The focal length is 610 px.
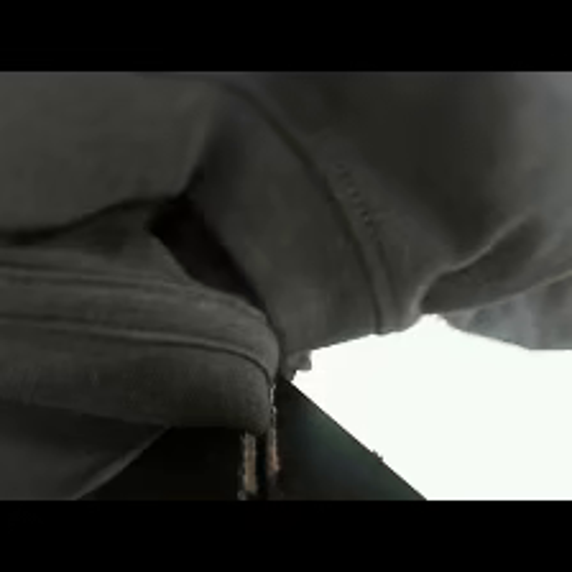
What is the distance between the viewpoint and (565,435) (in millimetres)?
386

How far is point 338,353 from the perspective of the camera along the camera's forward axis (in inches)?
8.98

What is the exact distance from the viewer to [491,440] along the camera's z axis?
1.076 feet

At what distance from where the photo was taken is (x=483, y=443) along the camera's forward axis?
32.4 centimetres

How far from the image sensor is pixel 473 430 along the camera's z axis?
312mm

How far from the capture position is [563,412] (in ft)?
1.218

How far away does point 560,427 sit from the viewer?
0.377 metres
